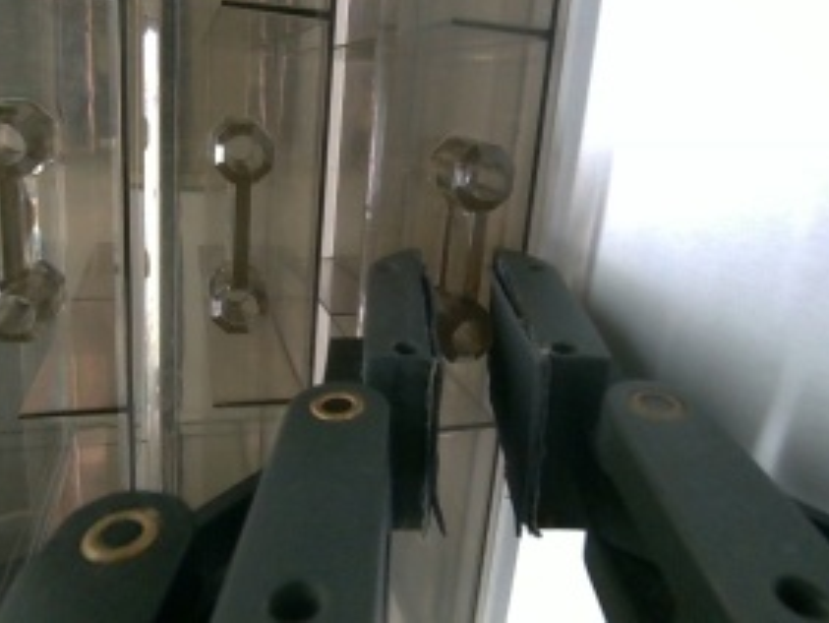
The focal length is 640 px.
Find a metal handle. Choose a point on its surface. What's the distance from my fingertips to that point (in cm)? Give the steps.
Where the fingertips would meet: at (444, 311), depth ≈ 11.4 cm
Metal handle: at (10, 131), depth ≈ 7.8 cm
Ahead = object depth - fingertip depth = 7.8 - 11.4 = -3.6 cm
Right of the fingertips ≈ -5.6 cm
Down from the fingertips ≈ -2.4 cm
Distance = √(ahead² + right² + down²) = √((-3.6)² + (-5.6)² + (-2.4)²) = 7.1 cm
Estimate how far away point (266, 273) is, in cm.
9.4
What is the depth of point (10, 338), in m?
0.084
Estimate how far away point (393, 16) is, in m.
0.091
